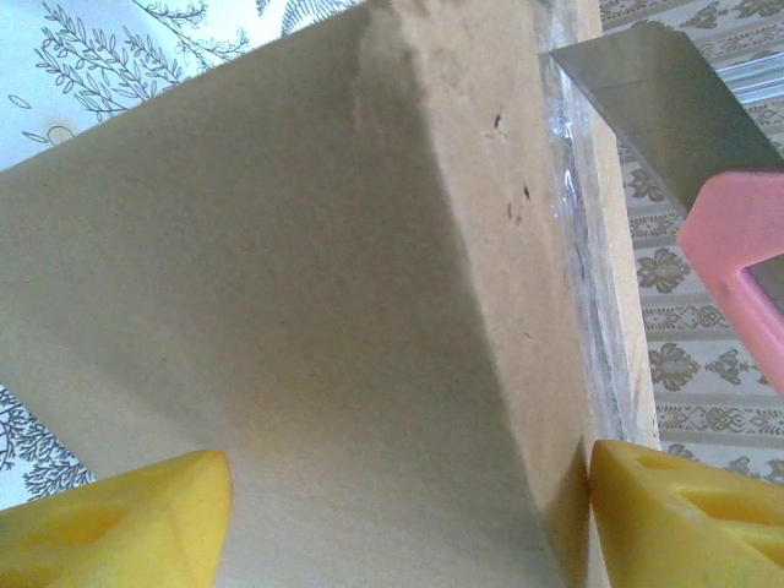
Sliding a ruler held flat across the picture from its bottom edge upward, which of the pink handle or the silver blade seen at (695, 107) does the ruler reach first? the pink handle
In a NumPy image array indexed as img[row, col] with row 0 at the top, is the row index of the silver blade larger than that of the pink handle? no
